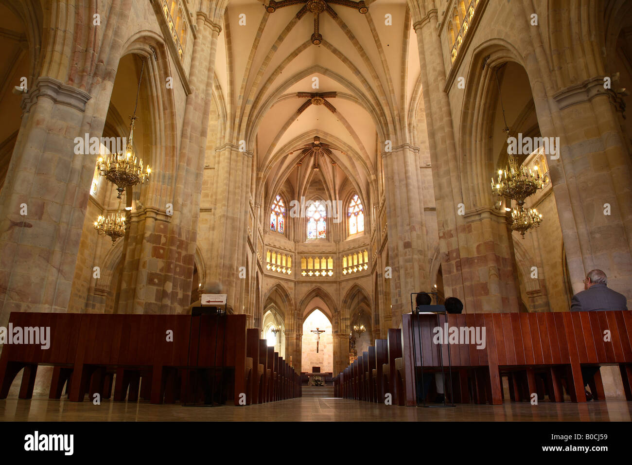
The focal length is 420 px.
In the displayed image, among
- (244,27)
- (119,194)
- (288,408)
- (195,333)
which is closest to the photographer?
(288,408)

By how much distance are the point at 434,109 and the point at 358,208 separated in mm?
20644

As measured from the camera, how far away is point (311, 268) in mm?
31094

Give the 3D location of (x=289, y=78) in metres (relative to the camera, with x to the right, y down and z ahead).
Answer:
(-1.31, -7.73, 21.17)

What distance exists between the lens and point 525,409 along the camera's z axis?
3.59m

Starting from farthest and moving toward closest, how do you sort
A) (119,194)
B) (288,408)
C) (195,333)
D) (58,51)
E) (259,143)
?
(259,143) > (119,194) > (58,51) > (195,333) > (288,408)

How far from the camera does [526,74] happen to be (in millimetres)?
10727

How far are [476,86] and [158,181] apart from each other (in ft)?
26.1

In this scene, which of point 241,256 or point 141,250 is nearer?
point 141,250

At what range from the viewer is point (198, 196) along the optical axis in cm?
1067

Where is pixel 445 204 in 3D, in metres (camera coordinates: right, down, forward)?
(3.22, -0.70, 10.50)

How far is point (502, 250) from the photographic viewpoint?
9.70m

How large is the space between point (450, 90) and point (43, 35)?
918 centimetres

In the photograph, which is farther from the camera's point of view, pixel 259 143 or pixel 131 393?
pixel 259 143

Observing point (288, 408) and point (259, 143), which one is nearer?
point (288, 408)

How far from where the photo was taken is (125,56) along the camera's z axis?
32.7 ft

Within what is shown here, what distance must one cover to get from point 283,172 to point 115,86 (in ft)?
61.2

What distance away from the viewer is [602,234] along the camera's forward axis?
233 inches

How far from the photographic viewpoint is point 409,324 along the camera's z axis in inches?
202

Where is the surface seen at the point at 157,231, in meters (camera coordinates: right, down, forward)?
(-3.60, -0.02, 9.55)

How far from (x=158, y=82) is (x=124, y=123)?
8.89 ft

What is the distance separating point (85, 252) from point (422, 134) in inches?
583

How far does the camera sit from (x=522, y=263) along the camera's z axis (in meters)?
15.7
